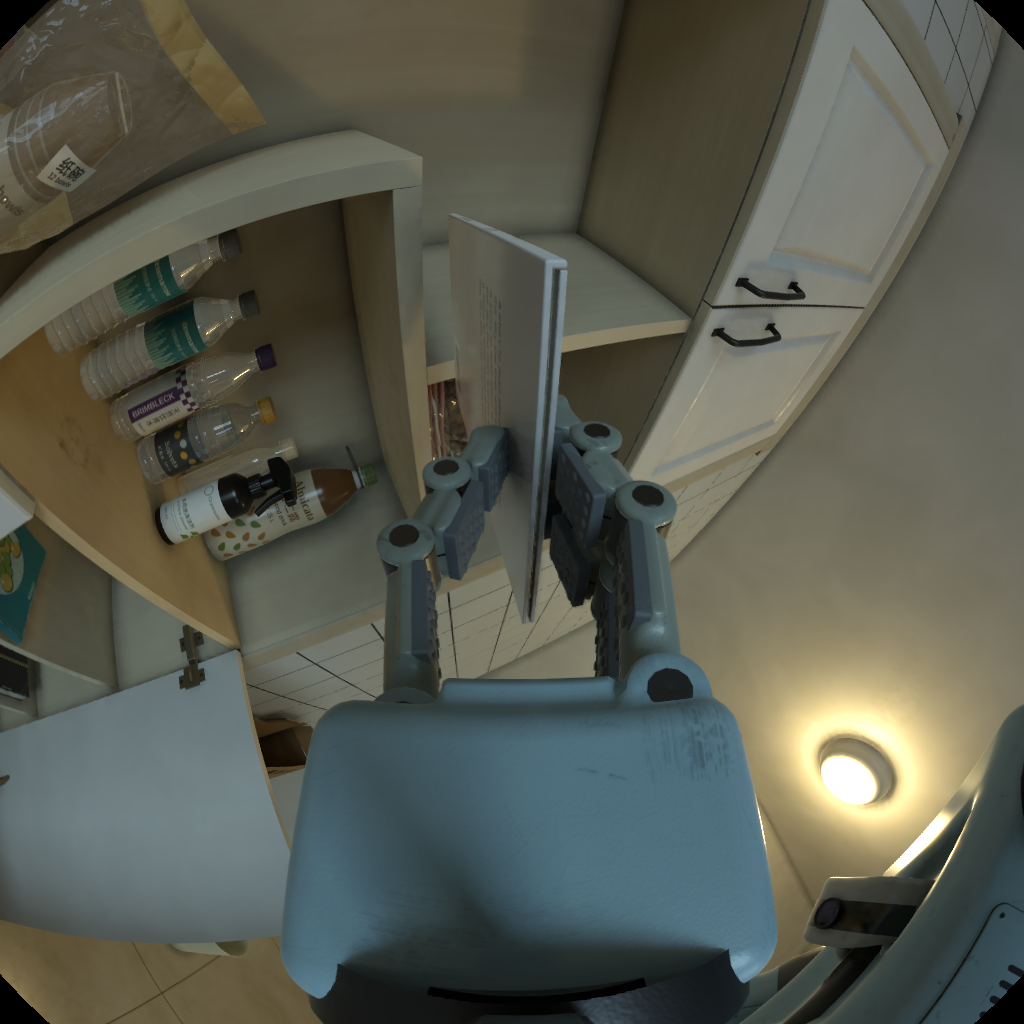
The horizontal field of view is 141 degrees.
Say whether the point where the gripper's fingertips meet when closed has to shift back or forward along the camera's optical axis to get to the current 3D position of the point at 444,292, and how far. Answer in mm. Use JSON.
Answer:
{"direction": "forward", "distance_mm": 260}

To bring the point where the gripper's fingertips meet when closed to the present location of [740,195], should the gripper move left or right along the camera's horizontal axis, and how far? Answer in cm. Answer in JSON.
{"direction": "right", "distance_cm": 23.5}

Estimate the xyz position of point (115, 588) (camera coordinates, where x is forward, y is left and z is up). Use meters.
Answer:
(0.567, 0.814, -0.157)

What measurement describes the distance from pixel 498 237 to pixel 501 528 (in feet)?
0.411

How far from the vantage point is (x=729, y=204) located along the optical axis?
314mm

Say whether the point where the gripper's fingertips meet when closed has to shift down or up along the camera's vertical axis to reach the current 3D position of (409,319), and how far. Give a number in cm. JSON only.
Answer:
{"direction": "up", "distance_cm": 12.7}

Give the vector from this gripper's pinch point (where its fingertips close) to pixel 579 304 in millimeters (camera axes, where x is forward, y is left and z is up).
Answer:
(273, -73, 211)

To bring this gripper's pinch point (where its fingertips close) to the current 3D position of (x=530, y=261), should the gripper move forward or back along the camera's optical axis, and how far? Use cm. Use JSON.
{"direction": "back", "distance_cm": 5.8}

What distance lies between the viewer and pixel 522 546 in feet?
0.495

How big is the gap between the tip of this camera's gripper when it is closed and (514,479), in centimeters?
0.8

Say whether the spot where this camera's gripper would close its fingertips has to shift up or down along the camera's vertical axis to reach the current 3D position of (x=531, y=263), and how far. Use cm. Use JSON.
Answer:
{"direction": "up", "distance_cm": 4.0}

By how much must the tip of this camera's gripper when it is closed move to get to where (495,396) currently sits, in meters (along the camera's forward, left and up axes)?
(0.013, 0.008, 0.026)

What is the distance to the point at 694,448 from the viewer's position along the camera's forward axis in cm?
74.7

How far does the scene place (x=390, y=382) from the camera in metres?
0.412

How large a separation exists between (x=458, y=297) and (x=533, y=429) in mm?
162

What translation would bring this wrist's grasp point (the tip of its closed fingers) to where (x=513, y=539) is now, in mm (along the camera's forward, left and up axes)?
(22, 1, -30)

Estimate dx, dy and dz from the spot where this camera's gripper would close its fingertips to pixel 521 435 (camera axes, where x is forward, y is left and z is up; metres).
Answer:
(-0.019, -0.001, 0.005)

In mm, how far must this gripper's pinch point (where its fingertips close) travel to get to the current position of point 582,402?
629

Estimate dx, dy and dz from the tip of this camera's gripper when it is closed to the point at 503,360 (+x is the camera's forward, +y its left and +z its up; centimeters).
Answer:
(-1.1, 0.5, 3.2)
